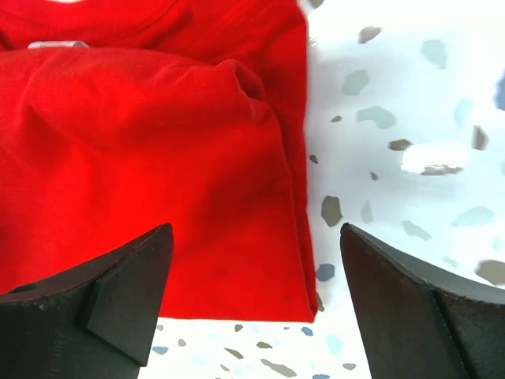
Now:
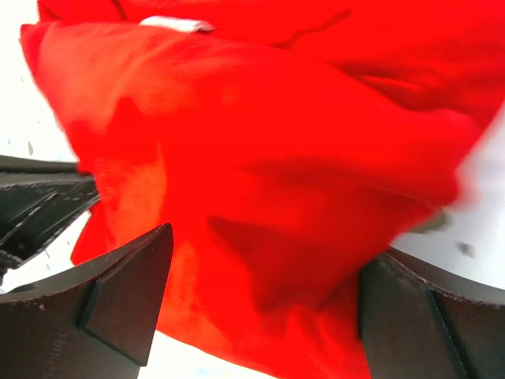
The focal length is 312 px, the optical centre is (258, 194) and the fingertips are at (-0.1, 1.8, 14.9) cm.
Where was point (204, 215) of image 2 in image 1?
[132, 189]
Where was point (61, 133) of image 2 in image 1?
out of view
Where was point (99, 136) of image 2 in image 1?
[13, 145]
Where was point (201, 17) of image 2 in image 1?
[76, 38]
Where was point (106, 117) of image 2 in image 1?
[17, 126]
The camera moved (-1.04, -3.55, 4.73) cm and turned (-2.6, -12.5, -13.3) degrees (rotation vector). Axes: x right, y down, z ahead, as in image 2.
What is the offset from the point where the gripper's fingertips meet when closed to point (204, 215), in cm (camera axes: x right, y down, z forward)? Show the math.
In image 1: (132, 189)
Lens distortion: small
Corrected for the turn = (132, 189) rotated by (2.6, 12.5, 13.3) degrees = (211, 156)
Shift in y = 156 - 215 = -59 px
Pixels from centre = 156 - 194 = -38 px
Depth = (focal length * move down - pixels from centre * move ahead) / shift = (312 * (-3.55) - (-38) * 4.73) / (-59) = (-1107.6 - (-179.74)) / (-59) = -927.86 / (-59) = 15.7 cm
Right of the camera = (x - centre x) * depth / focal length = (204 - 258) * 15.7 / 312 = -2.7 cm
Down from the camera = (y - centre y) * depth / focal length = (215 - 194) * 15.7 / 312 = 1.1 cm
From the fingertips = (right, down, depth) - fingertips = (-2.7, 1.1, 15.7) - (-0.1, 1.8, 14.9) = (-2.6, -0.7, 0.8) cm
Between the fingers? maybe
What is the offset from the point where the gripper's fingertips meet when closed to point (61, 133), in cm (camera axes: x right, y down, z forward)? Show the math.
In image 1: out of view, so can't triangulate
Estimated depth: about 26.5 cm
Right of the camera: about -17.1 cm
Down from the camera: about -5.3 cm
From the fingertips = (right, down, depth) - fingertips = (-17.1, -5.3, 26.5) - (-0.1, 1.8, 14.9) = (-17.0, -7.1, 11.6) cm
Between the fingers? no
